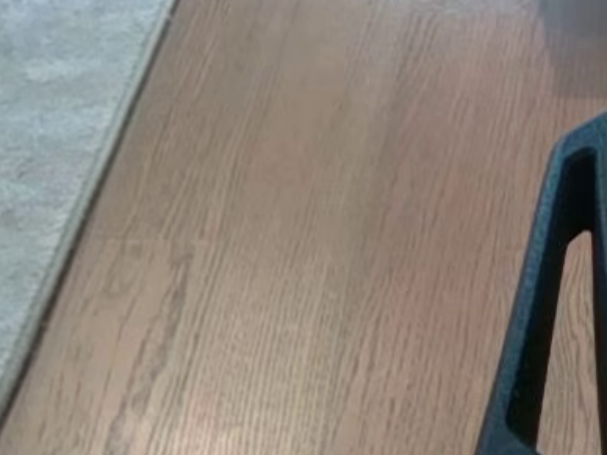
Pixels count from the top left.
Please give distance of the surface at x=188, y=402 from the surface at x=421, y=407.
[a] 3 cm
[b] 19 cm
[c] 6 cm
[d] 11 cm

b

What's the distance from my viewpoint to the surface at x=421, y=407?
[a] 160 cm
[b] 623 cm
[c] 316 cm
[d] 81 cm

d

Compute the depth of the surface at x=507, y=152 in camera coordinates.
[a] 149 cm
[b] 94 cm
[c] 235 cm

b

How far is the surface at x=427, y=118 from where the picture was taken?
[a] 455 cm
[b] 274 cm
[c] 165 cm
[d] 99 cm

d

